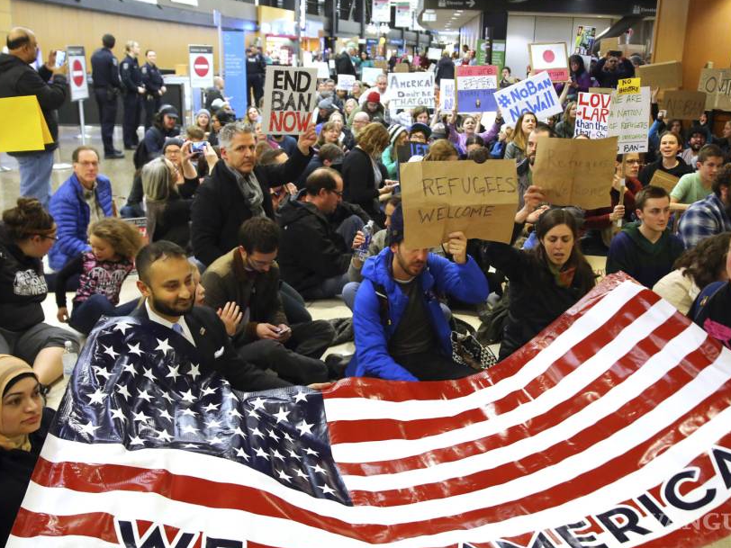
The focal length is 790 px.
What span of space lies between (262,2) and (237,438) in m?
40.8

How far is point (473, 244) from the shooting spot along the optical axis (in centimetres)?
498

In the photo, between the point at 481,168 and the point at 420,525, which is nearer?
the point at 420,525

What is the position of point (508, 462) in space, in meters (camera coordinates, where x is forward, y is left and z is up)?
(2.95, -0.53, -0.70)

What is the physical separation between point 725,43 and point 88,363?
13.4m

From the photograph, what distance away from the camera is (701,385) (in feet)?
9.73

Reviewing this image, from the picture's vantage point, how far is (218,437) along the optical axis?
2.89m

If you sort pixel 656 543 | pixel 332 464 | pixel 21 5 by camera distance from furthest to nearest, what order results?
pixel 21 5
pixel 332 464
pixel 656 543

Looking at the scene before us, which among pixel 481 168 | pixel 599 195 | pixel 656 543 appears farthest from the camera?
pixel 599 195

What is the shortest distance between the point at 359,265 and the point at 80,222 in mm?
2390

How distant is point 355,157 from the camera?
26.9ft

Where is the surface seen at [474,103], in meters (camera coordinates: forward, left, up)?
(11.12, -1.55, 2.41)

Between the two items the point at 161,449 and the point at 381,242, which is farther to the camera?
the point at 381,242

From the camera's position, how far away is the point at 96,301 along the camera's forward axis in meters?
5.25

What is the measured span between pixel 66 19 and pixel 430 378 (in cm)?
2111

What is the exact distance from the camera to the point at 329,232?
22.0ft

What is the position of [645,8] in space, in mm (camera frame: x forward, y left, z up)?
(29663, -10595, 10036)

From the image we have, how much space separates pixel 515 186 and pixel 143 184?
425 cm

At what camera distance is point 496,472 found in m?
2.88

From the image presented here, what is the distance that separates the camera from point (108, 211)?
23.4 ft

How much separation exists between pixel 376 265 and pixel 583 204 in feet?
5.09

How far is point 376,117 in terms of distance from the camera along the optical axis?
1336cm

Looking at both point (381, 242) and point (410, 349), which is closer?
point (410, 349)
